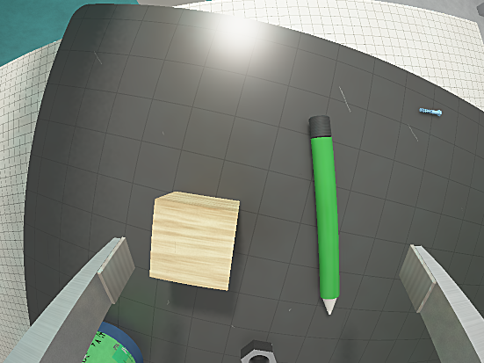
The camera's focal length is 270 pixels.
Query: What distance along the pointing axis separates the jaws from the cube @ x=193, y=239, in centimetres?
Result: 3.7
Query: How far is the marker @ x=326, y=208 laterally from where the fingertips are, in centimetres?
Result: 3.8 to the right
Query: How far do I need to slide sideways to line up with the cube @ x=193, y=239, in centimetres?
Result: 4.0 to the left
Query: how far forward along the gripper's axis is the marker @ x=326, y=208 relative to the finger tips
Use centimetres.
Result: 7.8
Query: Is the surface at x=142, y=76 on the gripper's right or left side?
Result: left
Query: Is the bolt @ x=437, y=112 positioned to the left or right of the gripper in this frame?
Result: right
